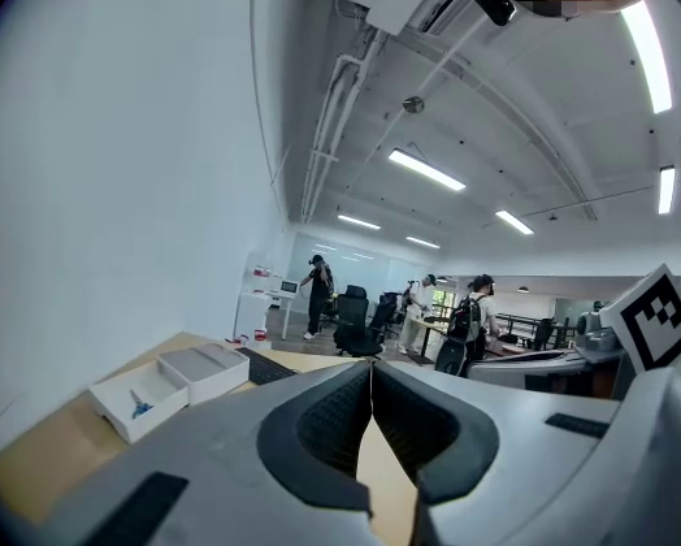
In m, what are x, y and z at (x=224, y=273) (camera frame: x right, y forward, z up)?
(-0.879, 1.399, -0.009)

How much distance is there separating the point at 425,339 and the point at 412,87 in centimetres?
380.2

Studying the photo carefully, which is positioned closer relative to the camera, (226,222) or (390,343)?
(226,222)

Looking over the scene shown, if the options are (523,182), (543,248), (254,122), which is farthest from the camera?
(543,248)

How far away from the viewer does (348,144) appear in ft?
10.198

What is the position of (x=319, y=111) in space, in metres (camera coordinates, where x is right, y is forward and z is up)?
(-0.354, 2.240, 2.216)

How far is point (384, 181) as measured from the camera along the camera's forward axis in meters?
4.076

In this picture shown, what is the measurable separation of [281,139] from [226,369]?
7.199 feet

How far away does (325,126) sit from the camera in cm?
178.0

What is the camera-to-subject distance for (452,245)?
4.970 m

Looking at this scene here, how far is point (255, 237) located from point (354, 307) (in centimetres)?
146.7

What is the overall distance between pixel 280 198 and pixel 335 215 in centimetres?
244.2

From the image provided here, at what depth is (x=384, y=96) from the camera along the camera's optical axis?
6.308 feet

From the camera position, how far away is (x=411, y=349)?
362.3cm

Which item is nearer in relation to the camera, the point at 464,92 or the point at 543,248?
the point at 464,92

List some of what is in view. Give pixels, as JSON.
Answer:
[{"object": "box", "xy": [116, 398]}]

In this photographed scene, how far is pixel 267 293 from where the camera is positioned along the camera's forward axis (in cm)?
210.7

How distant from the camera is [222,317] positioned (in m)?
1.528
